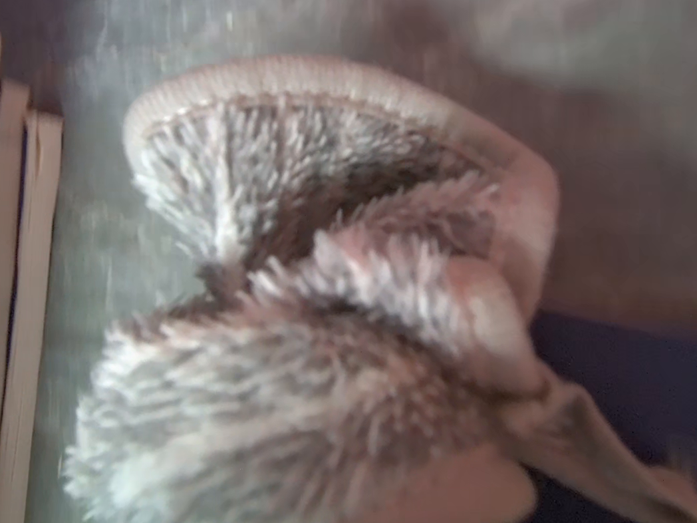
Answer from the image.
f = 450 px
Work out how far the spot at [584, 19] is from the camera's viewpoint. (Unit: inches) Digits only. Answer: 3.8
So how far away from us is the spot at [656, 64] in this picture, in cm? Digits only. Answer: 9.2
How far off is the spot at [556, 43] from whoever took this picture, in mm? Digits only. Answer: 98
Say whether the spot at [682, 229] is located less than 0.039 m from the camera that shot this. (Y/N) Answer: N.
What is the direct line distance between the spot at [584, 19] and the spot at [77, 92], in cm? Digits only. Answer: 16.3
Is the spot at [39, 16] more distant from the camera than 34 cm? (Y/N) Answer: N.
